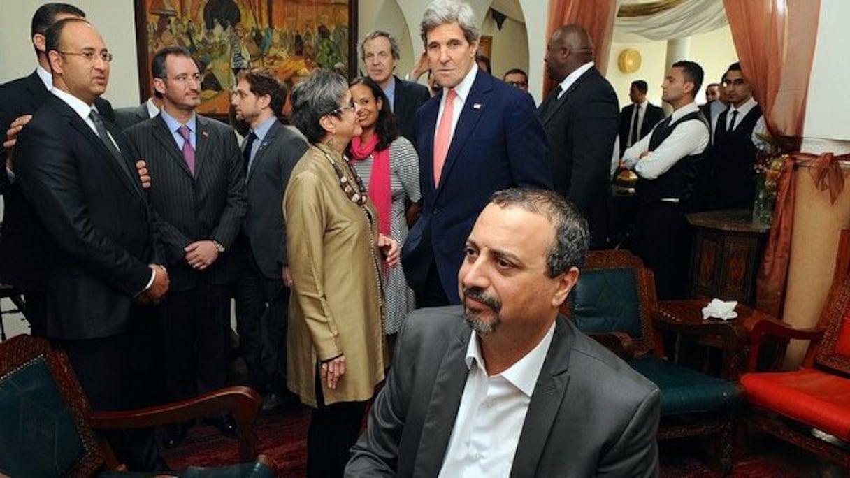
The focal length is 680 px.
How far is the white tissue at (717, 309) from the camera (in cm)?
316.4
